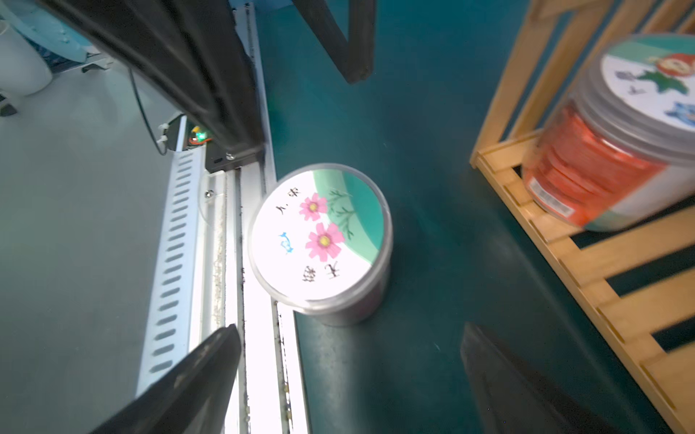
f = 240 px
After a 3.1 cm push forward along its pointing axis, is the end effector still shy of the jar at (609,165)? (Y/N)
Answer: Y
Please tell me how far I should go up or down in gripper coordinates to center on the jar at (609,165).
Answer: up by 4.4 cm
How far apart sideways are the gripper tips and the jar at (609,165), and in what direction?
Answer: right by 14.9 cm
